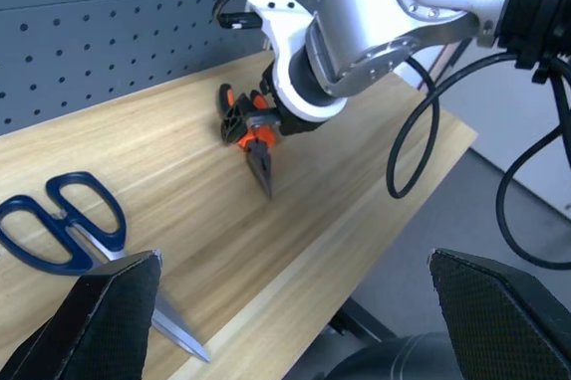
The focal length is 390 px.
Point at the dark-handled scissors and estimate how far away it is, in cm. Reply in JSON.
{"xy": [68, 225], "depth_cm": 28.1}
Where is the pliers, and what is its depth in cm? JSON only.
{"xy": [250, 118], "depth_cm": 35.0}
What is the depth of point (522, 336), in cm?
6.8
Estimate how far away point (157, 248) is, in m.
0.29
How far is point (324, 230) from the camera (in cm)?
35.5
